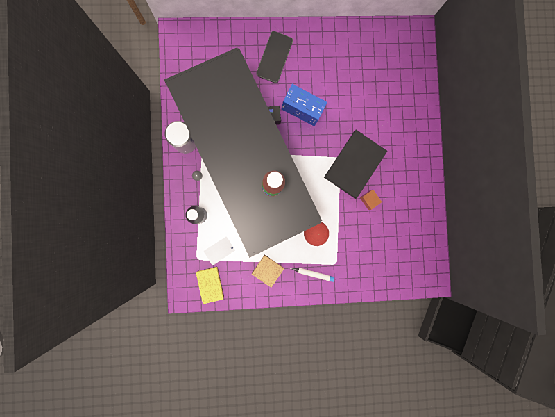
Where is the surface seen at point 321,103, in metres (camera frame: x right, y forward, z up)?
(0.133, 1.050, 0.317)

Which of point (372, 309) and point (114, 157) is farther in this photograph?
point (372, 309)

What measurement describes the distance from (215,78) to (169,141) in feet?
0.88

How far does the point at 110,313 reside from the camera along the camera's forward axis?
1682 mm

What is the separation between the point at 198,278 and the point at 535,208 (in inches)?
35.22

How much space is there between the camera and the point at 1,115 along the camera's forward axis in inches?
28.44

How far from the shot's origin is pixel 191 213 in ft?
3.19

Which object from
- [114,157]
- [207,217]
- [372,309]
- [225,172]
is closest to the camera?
[225,172]

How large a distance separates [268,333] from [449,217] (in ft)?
3.39

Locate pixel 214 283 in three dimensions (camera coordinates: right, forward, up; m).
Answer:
(-0.191, 1.061, -0.227)

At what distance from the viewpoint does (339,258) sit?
1.11 metres

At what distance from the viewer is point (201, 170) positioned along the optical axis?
3.597 feet

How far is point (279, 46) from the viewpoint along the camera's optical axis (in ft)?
3.67

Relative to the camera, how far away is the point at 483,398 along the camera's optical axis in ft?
5.83

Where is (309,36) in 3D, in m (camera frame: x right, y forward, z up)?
(0.105, 1.133, 0.559)

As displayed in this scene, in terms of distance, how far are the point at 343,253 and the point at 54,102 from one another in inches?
35.90

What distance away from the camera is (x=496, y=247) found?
908mm

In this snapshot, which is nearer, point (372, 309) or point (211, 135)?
point (211, 135)

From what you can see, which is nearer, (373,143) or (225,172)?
(225,172)

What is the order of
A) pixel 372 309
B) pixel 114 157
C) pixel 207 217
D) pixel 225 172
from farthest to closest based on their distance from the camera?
pixel 372 309 → pixel 114 157 → pixel 207 217 → pixel 225 172

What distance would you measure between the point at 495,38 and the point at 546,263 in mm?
1002

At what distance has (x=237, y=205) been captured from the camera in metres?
0.80

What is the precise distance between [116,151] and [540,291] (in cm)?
134.5
